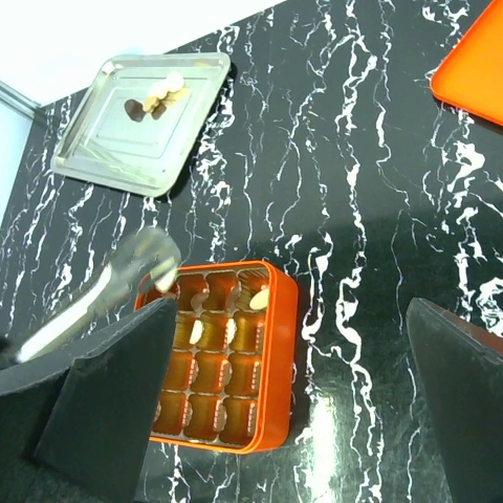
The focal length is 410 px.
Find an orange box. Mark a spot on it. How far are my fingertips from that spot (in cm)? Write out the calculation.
Where the fingertips would meet: at (289, 309), depth ≈ 14.9 cm
Orange box: at (228, 383), depth ≈ 43.2 cm
Ahead = object depth - fingertip depth = 43.2 - 14.9 = 28.3 cm
Right of the fingertips ≈ -6.7 cm
Down from the fingertips ≈ 11.4 cm
Straight-line distance = sqrt(ahead^2 + right^2 + down^2) = sqrt(28.3^2 + (-6.7)^2 + 11.4^2) = 31.2 cm
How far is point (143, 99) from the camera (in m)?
0.721
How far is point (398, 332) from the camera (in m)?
0.395
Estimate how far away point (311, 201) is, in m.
0.491
